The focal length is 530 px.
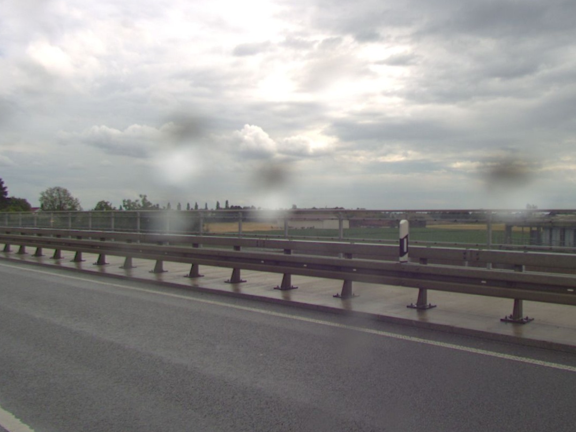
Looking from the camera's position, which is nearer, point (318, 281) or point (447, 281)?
point (447, 281)

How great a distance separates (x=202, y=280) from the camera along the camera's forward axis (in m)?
10.5

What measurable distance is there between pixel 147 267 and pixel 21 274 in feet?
9.16

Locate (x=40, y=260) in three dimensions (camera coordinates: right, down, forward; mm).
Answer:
(-6982, 1208, 15557)

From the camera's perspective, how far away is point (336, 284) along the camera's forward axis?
9.33 meters

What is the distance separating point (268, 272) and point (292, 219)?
4.59m

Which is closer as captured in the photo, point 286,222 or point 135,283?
point 135,283

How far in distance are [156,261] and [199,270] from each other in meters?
1.31

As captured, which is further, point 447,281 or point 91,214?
point 91,214

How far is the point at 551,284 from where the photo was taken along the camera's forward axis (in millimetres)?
5838

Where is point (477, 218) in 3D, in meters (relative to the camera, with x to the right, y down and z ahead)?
(3.61, 0.06, 10.03)

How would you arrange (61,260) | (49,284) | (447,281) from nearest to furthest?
1. (447,281)
2. (49,284)
3. (61,260)

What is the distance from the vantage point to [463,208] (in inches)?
403

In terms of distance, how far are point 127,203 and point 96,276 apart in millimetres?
65143

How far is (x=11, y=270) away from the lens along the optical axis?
1334cm

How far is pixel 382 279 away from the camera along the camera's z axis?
735 cm

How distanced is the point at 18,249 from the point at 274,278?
13564 millimetres

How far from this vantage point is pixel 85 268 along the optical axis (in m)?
13.2

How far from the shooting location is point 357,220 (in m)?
12.0

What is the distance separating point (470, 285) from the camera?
6485mm

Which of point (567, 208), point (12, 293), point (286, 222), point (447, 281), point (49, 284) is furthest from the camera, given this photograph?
point (286, 222)

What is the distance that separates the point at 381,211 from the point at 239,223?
4.75 m

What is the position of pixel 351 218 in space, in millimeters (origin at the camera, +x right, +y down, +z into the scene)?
(1451, 47, 12155)
